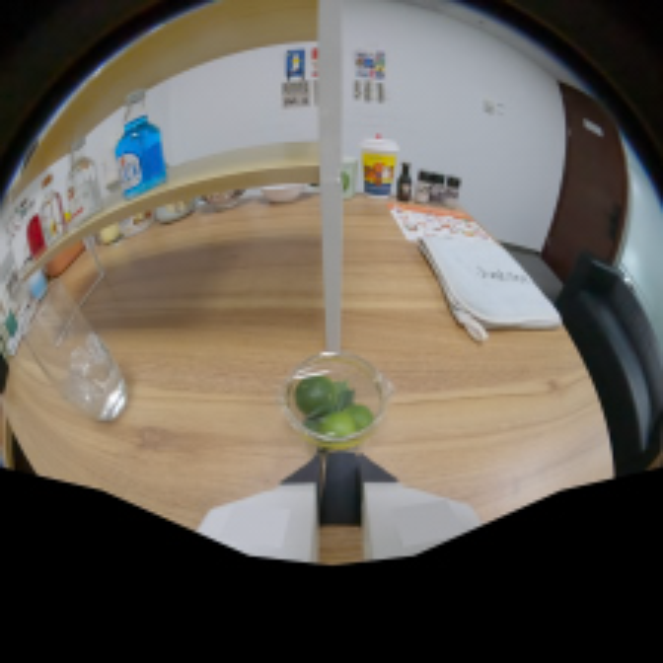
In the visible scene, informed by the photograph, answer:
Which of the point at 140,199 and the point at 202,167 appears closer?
the point at 140,199

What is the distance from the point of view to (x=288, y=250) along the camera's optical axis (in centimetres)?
36.3

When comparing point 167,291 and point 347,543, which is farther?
point 167,291

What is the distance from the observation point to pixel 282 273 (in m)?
0.32

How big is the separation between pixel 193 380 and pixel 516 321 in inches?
13.50

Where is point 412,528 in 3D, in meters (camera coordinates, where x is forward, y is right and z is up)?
(0.060, 0.025, -0.061)

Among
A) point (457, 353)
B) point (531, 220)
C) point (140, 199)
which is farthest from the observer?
point (531, 220)

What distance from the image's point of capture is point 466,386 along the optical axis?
20.6cm

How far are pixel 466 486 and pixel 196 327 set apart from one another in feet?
0.97

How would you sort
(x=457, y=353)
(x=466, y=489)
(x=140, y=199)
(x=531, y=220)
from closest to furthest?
(x=140, y=199)
(x=466, y=489)
(x=457, y=353)
(x=531, y=220)

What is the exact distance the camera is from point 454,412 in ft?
0.62

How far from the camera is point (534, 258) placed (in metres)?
1.96

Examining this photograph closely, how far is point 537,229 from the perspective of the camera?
1814 mm

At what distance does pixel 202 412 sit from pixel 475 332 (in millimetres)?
268

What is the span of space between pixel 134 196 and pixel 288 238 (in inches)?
11.14

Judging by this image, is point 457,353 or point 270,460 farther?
point 457,353

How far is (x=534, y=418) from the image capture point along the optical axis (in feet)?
0.58

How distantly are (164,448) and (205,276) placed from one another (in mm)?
239

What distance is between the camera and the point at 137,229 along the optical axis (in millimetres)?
477

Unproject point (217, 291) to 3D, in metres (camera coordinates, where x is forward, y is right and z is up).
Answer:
(0.299, -0.142, 0.052)

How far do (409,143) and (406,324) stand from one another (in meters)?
1.88

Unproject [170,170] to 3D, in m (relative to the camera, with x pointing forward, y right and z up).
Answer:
(0.210, -0.190, 0.192)

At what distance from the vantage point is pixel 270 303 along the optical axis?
0.919 ft
